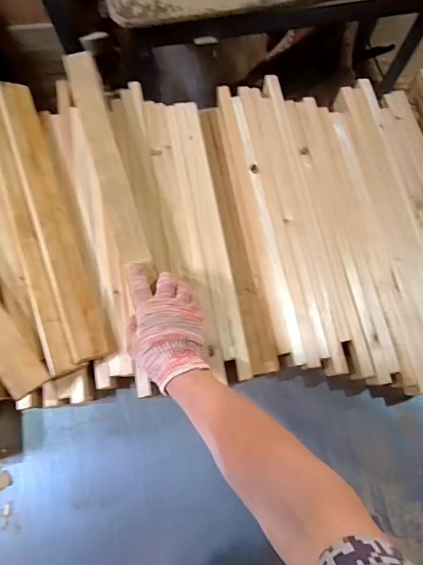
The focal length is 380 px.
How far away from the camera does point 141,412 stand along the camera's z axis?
59.4 cm

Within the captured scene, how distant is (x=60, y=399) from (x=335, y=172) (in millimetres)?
571

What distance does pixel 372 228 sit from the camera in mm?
621

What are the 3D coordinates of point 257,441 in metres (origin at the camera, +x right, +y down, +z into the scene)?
(0.043, 0.151, 0.358)

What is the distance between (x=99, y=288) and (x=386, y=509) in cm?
54.0

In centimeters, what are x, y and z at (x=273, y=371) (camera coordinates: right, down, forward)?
(9.7, 13.9, 58.8)

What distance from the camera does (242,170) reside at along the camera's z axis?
652 millimetres

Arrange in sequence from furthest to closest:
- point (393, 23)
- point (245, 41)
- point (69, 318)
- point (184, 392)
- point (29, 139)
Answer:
point (393, 23) > point (245, 41) > point (29, 139) > point (69, 318) > point (184, 392)

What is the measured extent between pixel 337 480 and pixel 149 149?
22.37 inches

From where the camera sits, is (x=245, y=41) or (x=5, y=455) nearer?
(x=5, y=455)

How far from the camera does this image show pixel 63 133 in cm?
66.7

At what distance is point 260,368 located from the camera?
1.945ft

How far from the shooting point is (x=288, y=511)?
307 mm

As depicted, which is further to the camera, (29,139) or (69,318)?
(29,139)

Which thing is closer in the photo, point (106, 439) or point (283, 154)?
point (106, 439)

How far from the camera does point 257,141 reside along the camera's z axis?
658mm

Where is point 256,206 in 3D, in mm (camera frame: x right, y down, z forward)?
(75, -128, 628)

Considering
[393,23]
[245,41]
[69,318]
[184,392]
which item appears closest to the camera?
[184,392]

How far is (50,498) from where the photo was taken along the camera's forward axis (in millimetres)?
555

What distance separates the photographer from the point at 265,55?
1.235 meters

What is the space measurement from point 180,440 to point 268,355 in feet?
0.626

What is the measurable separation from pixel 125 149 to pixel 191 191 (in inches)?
5.65

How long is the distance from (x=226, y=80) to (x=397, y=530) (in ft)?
4.169
